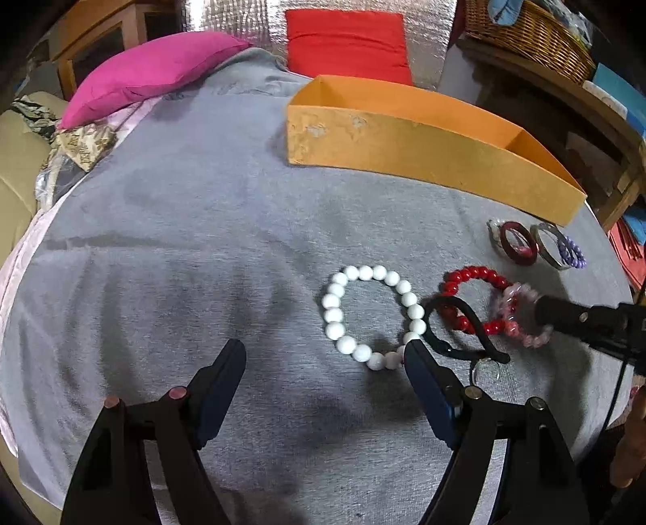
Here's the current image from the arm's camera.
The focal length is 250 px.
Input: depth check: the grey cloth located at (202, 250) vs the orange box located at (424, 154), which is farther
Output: orange box
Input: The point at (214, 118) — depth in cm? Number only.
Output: 32.2
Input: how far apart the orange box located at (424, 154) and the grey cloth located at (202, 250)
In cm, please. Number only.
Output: 20.7
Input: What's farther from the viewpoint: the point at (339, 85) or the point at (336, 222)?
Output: point at (339, 85)
